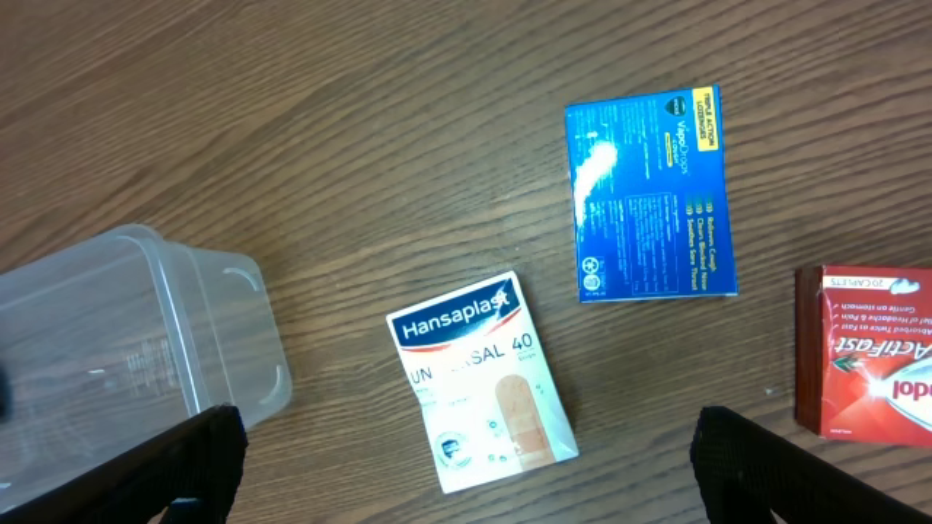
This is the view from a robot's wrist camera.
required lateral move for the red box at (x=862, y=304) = Right
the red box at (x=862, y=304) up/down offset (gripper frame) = Down: 45 mm
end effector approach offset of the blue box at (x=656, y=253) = 162 mm
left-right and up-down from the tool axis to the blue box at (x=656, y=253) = Right: 104 mm / down: 32 mm
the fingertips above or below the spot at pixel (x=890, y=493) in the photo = Above
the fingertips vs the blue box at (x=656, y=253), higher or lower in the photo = Lower
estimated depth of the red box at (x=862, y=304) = 230 mm
